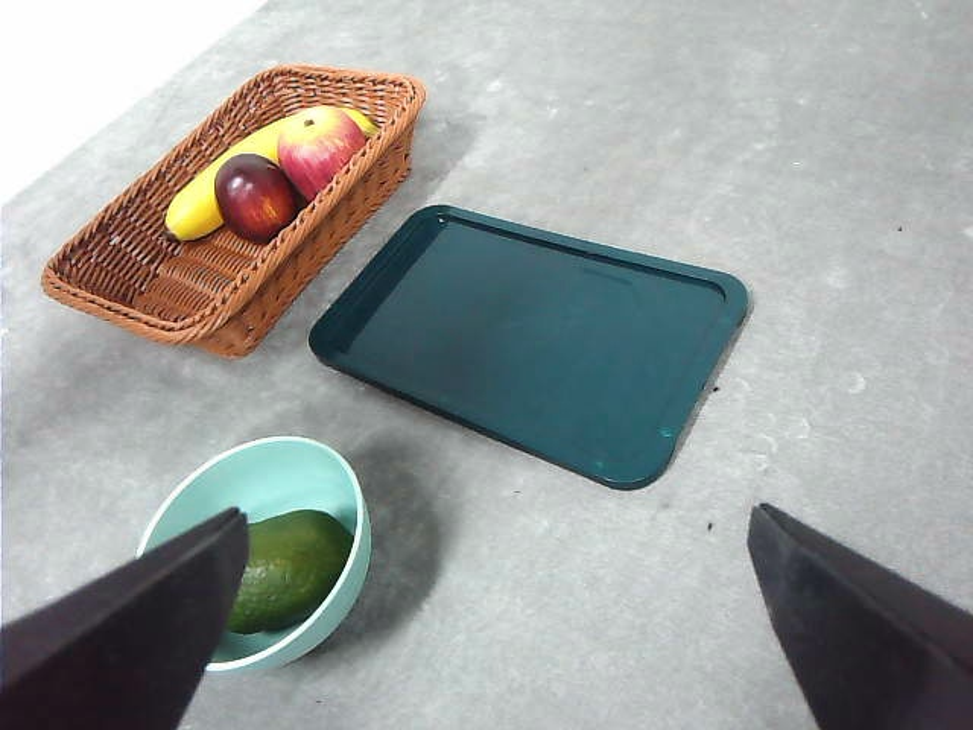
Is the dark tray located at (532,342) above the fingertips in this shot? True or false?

True.

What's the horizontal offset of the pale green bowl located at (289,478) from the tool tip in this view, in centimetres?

left: 11.9

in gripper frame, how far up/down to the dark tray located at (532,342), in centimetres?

down: 7.7

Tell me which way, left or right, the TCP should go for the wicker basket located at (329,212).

left

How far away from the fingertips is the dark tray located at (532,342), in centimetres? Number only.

32.4

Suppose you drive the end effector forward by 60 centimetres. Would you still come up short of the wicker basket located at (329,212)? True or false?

False.

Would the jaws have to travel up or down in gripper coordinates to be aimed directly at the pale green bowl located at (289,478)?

down

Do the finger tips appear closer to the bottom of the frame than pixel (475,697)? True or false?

False.

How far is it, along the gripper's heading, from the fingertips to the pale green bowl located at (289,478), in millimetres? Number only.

234

